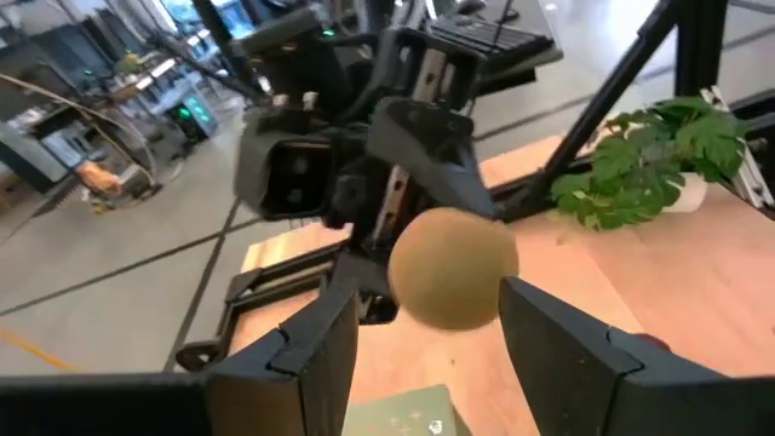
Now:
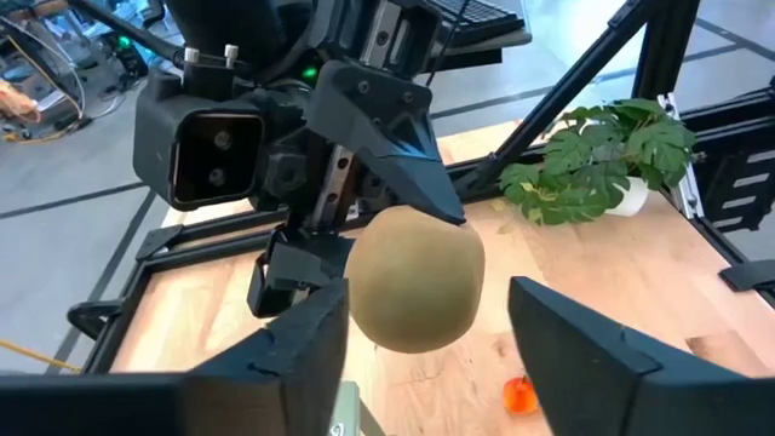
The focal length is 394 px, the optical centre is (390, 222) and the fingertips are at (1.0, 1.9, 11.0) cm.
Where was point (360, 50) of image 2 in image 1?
[412, 89]
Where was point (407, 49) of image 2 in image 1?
[452, 87]
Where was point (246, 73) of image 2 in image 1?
[322, 115]
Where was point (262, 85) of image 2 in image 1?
[335, 124]
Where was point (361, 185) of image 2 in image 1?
[415, 206]
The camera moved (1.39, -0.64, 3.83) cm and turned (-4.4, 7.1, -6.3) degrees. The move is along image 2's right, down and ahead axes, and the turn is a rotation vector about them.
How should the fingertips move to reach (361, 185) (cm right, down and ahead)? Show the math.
Same point in image 1: (415, 206)
Lens distortion: small
Without the rotation = (415, 206) rotated by (4.4, -7.1, 6.3) degrees = (369, 176)
Shift in y = 176 - 185 = -9 px, too small to triangulate
Depth ~ 21.7 cm
Right of the camera = (x - centre x) * depth / focal length = (361 - 390) * 21.7 / 394 = -1.6 cm
Down from the camera = (y - centre y) * depth / focal length = (185 - 222) * 21.7 / 394 = -2.0 cm
From the fingertips = (right, down, depth) - fingertips = (-1.6, -2.0, 21.7) - (1.0, 1.9, 11.0) = (-2.6, -3.9, 10.7) cm
Is that point where the fingertips would close? no
